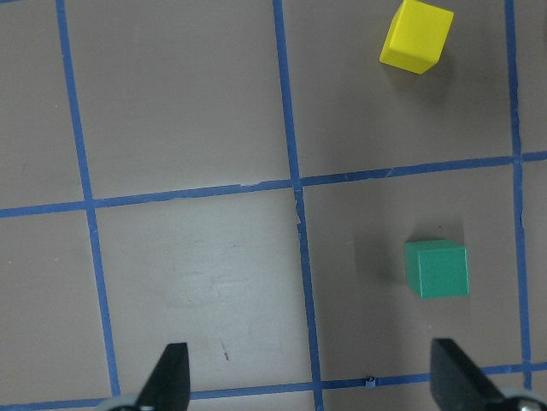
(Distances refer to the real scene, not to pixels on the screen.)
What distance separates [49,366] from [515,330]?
0.55 meters

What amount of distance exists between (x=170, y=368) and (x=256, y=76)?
1.212ft

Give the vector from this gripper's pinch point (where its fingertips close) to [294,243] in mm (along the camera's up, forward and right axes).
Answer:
(16, 294, 9)

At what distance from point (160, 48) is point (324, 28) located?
182mm

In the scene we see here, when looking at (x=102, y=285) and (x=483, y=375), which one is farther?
(x=102, y=285)

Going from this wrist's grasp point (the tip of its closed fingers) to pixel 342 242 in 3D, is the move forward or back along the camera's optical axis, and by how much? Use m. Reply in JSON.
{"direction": "forward", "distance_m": 0.291}

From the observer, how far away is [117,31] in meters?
0.44

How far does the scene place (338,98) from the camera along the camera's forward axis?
0.44 metres

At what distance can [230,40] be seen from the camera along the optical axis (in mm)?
436

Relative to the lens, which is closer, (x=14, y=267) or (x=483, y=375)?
(x=483, y=375)

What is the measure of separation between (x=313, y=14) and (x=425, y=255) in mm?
281

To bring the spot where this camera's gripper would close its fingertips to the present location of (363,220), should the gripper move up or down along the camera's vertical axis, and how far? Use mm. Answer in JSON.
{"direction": "up", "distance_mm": 42}

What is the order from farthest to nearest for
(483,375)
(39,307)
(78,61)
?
1. (39,307)
2. (78,61)
3. (483,375)

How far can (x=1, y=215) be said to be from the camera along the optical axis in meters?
0.47

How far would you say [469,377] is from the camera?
11.7 cm

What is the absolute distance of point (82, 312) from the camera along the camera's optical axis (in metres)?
0.47

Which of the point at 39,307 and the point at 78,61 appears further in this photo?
the point at 39,307

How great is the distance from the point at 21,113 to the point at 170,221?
210 millimetres

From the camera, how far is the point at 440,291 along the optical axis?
401 millimetres

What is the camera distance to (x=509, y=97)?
0.43 metres

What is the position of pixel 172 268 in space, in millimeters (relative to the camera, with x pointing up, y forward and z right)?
(-72, 463, -121)

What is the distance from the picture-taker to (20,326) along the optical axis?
47.7 cm

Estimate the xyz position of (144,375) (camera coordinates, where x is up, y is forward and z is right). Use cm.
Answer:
(-20.2, 47.7, -15.9)

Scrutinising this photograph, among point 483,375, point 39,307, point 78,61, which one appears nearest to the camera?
point 483,375

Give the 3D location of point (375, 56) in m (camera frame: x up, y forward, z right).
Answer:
(0.163, 0.431, 0.109)

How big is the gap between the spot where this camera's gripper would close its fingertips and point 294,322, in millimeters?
312

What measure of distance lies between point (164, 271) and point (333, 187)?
0.22m
